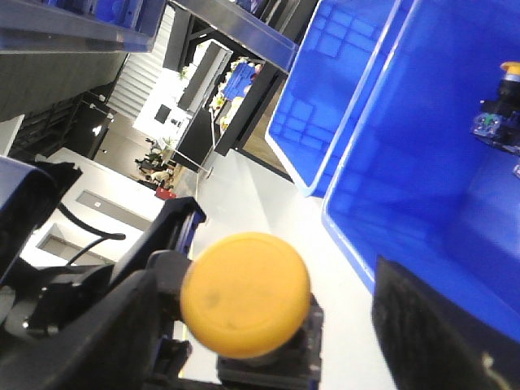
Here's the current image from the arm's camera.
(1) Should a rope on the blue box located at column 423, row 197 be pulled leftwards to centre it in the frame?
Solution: Yes.
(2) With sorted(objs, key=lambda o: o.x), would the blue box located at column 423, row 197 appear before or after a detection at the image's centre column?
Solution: After.
